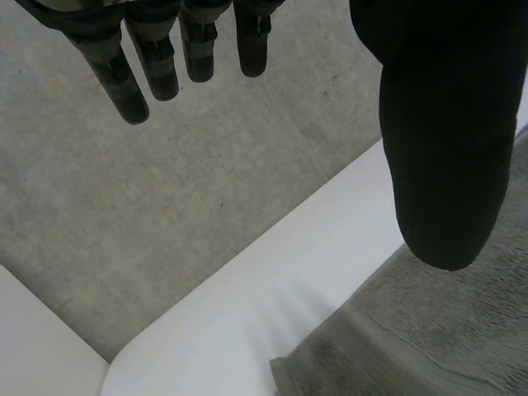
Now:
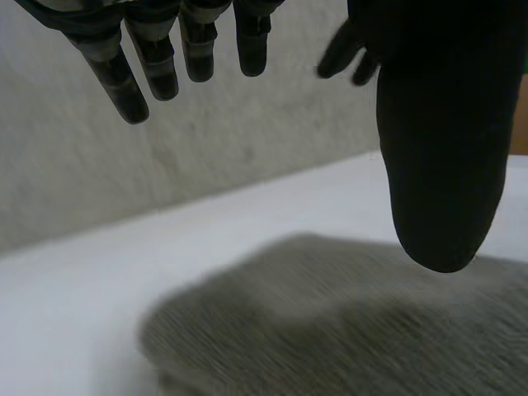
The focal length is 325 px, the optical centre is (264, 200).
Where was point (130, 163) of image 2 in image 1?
[281, 118]
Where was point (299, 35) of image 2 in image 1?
out of view
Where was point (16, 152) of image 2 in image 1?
[195, 135]
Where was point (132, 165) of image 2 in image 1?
[282, 120]
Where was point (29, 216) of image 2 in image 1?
[218, 186]
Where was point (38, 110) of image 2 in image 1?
[201, 94]
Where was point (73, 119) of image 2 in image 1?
[227, 93]
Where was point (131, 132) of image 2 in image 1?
[274, 89]
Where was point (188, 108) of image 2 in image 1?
[316, 49]
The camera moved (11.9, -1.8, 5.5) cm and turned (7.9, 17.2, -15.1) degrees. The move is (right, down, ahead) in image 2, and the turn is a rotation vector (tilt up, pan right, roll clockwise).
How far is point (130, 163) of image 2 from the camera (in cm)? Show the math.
Same point in image 1: (281, 118)
Lens distortion: small
Without the rotation = (281, 118) rotated by (-7.9, -17.2, 15.1) degrees = (199, 157)
Parallax in x = 199 - 130 = 69 px
Pixels from centre = 199 - 264 = -65 px
Depth = (focal length * move right - pixels from centre * move ahead) / parallax = (325 * 11.9 - (-65) * 5.5) / 69 = (3867.5 - (-357.5)) / 69 = 4225 / 69 = 61.2 cm
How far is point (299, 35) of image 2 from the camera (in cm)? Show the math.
Same point in image 1: out of view, so can't triangulate
Estimated depth ~ 73.1 cm
